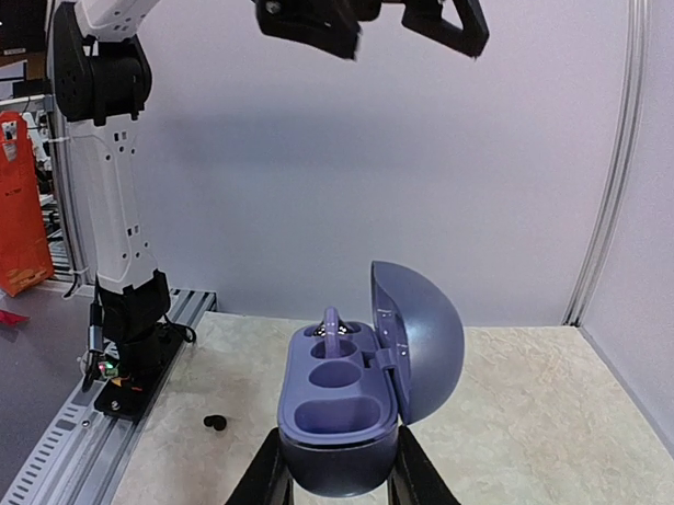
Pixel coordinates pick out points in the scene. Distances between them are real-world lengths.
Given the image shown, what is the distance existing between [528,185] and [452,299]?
0.825 ft

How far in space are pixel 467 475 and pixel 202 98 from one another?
63.5 cm

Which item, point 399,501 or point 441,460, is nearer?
point 399,501

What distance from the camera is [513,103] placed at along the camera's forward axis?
1.721 feet

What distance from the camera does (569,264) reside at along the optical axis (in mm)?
642

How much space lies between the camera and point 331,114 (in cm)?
54.2

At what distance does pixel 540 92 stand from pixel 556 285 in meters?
0.375

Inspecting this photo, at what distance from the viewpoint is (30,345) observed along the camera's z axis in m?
0.453

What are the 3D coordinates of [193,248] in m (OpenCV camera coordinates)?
(-0.257, -0.008, 0.638)

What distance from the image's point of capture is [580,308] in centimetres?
66.0

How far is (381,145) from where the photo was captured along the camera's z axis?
0.561m

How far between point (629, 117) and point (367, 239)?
537 millimetres

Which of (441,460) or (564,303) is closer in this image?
(441,460)

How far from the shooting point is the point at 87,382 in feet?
1.354

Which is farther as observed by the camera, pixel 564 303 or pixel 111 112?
pixel 564 303

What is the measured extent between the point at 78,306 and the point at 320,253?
0.466 metres

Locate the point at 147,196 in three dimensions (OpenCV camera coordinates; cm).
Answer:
(-33.6, -9.9, 60.0)

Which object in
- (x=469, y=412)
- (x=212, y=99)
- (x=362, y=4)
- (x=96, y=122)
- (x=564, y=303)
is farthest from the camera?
(x=564, y=303)

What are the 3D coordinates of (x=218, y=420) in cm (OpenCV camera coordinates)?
(-14.0, 19.9, 39.9)

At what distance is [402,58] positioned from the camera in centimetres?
50.3

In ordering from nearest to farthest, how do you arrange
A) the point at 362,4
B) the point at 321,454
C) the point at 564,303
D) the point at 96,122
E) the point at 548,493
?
the point at 321,454 → the point at 362,4 → the point at 96,122 → the point at 548,493 → the point at 564,303

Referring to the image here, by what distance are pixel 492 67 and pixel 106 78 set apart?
0.526 m

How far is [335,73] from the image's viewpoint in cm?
51.6
